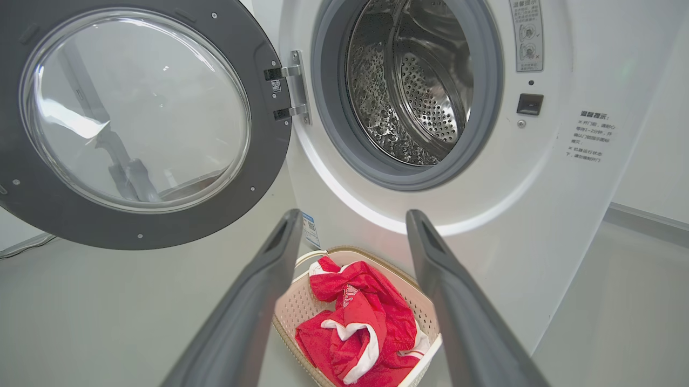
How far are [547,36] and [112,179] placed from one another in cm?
52.9

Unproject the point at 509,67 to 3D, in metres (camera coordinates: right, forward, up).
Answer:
(0.160, 0.255, 0.123)

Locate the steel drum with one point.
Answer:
[415,91]

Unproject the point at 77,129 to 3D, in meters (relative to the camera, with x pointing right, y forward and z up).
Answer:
(-0.338, 0.319, 0.082)

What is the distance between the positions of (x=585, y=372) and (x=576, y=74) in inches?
19.53

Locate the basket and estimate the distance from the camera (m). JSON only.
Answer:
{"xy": [292, 312], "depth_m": 0.499}

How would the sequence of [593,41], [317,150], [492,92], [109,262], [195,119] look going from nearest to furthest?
[593,41]
[492,92]
[195,119]
[317,150]
[109,262]

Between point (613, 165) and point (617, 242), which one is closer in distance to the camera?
point (613, 165)

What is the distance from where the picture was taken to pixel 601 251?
0.64 meters

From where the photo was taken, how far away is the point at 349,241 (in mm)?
572

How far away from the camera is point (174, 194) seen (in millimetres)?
408

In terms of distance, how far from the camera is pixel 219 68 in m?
0.38

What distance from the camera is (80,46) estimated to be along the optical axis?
11.60 inches

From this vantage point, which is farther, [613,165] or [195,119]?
[195,119]

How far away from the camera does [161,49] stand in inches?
13.25

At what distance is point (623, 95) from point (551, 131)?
58 mm

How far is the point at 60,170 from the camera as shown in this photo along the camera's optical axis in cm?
32.1

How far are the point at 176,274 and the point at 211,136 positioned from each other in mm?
503

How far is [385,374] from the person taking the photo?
38.0 centimetres
